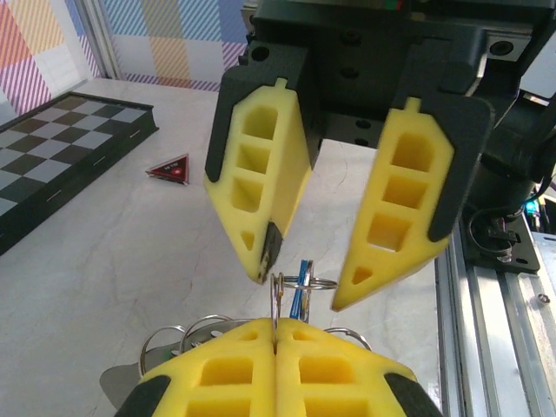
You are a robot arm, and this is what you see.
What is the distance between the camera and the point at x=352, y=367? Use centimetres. 6.8 cm
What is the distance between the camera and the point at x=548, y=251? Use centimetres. 37.1 cm
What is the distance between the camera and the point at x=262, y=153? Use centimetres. 11.0 cm
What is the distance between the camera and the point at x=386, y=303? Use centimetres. 32.5 cm
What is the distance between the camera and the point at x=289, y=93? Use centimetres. 10.7 cm
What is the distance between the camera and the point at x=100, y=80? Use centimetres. 75.1 cm
